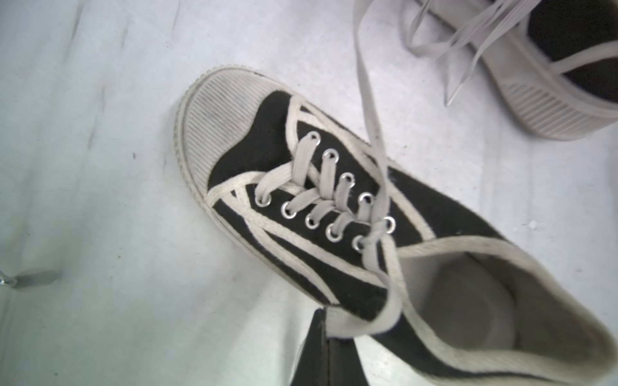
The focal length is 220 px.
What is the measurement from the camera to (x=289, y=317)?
0.467 ft

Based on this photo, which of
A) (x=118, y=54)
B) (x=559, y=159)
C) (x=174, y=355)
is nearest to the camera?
(x=174, y=355)

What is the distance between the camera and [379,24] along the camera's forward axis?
18.1cm

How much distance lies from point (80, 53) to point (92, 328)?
0.17 meters

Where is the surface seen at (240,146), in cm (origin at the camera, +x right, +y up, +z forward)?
(-4.3, 2.4, 12.0)

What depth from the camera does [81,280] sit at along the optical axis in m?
0.13

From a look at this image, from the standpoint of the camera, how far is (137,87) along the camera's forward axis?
15.3 centimetres

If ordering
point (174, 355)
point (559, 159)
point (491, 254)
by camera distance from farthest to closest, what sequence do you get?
point (559, 159) → point (174, 355) → point (491, 254)

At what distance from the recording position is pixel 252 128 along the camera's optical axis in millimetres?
121

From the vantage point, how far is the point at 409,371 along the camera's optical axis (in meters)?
0.14

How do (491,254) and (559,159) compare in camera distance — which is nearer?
(491,254)

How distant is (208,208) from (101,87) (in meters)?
0.12

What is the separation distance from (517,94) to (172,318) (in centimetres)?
28.6

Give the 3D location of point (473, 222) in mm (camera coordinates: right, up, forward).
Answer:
(68, -12, 96)

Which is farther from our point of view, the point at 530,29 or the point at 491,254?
the point at 530,29

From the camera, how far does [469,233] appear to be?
9.5cm

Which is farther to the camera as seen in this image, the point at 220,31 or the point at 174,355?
the point at 220,31

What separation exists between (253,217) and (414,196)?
0.08 meters

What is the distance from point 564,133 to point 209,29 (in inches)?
10.80

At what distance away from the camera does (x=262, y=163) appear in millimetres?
117

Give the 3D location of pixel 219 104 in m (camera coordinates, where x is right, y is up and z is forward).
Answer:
(-0.055, 0.047, 0.121)

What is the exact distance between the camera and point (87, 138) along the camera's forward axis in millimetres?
145

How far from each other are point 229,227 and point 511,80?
8.82 inches
